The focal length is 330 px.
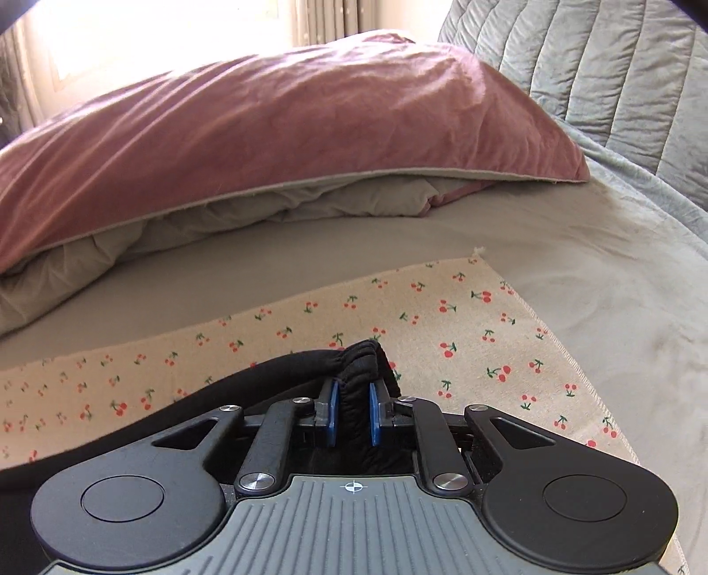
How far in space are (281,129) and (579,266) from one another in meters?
0.329

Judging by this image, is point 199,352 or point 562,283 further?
point 562,283

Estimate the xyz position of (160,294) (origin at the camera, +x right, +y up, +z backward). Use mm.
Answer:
(-189, 11, -281)

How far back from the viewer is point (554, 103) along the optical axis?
580mm

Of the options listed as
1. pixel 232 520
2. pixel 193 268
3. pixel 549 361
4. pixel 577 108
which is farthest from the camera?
pixel 577 108

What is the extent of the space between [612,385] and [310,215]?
0.332m

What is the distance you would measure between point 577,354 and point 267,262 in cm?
28.6

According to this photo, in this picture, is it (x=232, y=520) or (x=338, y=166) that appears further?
(x=338, y=166)

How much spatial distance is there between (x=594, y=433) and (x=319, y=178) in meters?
0.313

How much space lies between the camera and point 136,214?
249 millimetres

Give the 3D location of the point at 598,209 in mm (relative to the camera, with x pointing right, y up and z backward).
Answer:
(365, 145, -382)

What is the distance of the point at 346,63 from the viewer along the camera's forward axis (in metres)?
0.301

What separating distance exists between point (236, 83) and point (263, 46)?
1780 mm

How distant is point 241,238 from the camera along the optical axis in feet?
1.110

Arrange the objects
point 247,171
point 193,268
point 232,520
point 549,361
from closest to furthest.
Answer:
point 232,520 < point 549,361 < point 247,171 < point 193,268

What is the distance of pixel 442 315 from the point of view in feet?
0.816

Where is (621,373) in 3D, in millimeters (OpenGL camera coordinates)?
(216, -54, -199)

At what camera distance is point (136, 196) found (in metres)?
0.240

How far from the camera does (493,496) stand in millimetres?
50

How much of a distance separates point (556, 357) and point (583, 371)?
0.088 ft

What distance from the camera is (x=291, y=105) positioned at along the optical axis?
265mm

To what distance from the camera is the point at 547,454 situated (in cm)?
6.0

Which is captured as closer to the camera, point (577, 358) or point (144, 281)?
point (577, 358)
